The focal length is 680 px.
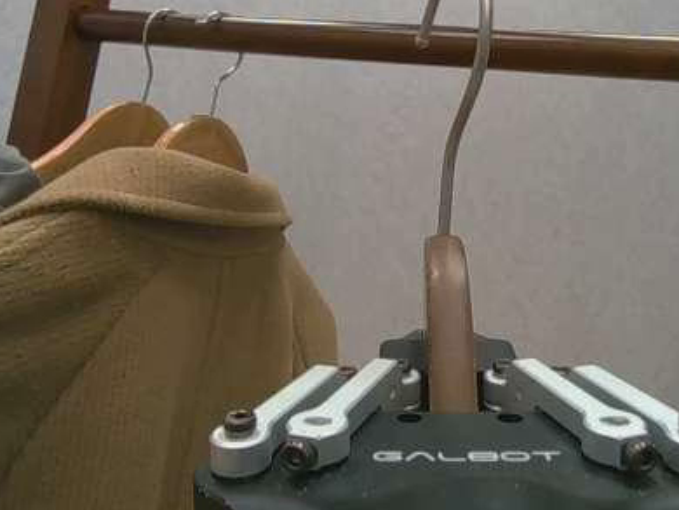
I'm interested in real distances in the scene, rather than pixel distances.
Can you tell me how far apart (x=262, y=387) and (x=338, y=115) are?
1519mm

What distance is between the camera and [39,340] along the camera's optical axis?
13.61 inches

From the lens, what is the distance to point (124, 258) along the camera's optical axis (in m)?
0.38

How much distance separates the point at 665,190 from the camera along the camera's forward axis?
1.86 metres

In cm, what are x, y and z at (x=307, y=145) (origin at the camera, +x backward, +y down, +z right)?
(-195.4, -31.5, -8.9)

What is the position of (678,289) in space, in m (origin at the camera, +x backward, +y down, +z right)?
(-1.868, 0.102, 0.964)

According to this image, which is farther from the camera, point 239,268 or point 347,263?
point 347,263

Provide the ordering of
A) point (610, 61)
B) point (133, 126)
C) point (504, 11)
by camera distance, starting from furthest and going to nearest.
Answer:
point (504, 11), point (133, 126), point (610, 61)

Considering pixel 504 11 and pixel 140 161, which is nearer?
pixel 140 161

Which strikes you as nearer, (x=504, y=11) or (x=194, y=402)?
(x=194, y=402)

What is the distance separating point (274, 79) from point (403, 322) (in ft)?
2.56

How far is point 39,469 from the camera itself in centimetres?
36.1

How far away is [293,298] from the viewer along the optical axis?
554mm

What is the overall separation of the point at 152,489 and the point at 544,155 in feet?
5.46

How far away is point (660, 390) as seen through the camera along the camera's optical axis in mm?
1878

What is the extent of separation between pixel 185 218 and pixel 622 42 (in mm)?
262

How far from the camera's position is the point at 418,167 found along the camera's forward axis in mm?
1913

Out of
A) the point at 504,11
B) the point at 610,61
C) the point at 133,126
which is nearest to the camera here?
the point at 610,61

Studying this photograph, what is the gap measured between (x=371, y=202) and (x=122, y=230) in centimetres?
158.0

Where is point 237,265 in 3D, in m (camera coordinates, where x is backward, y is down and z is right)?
(-0.465, 0.006, -0.066)

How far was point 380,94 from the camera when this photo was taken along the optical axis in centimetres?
191.8

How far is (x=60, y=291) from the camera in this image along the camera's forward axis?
348mm

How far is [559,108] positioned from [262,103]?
848mm
